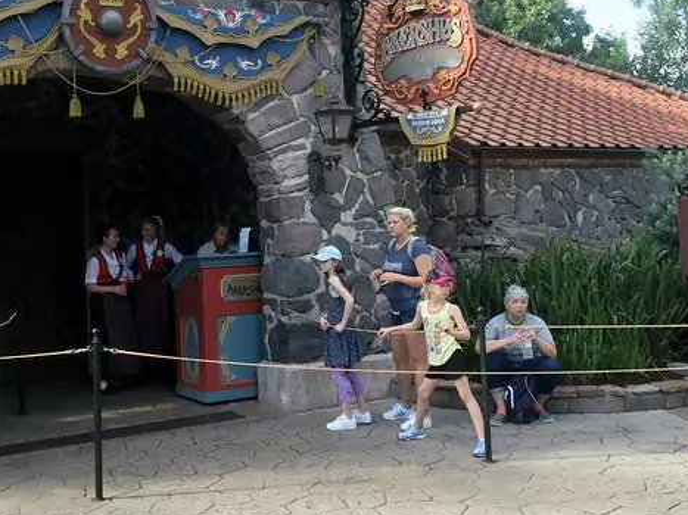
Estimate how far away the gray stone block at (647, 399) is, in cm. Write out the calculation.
Edge pixels: (625, 397), (664, 397)
Actual size ≈ 32.4 cm
Size in pixels = 664 - 625 = 39 px
Focal length ≈ 890 px
Distance = focal length · actual size / size in pixels = 890 · 32.4 / 39 = 739.4 cm
